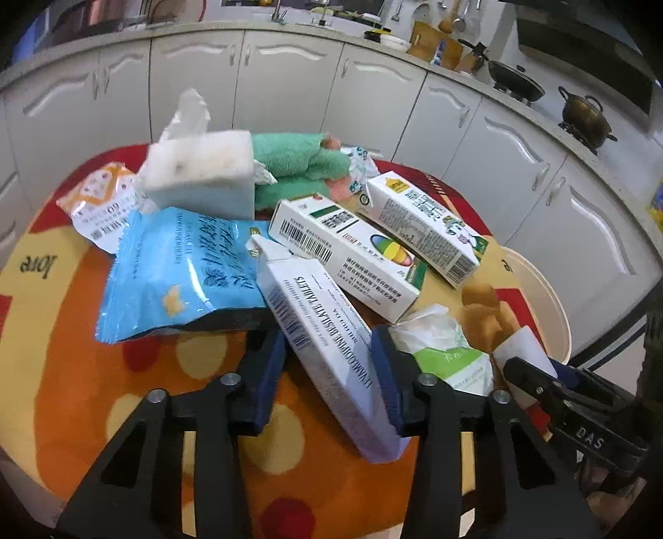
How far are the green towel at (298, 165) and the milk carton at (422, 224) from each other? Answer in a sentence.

The green towel at (298, 165) and the milk carton at (422, 224) sit about 10.6 cm from each other.

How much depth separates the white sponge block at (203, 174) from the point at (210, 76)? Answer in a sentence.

How much farther the point at (210, 76) is than the white sponge block at (203, 174) from the camera: 72.8 cm.

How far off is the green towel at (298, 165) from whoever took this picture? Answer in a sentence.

The range from the camera to the green towel at (298, 165) is 17.4 cm.

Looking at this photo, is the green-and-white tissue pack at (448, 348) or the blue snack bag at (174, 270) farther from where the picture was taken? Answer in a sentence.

Comparing how far the green-and-white tissue pack at (448, 348) and the blue snack bag at (174, 270) are from the camera, the farther is the green-and-white tissue pack.

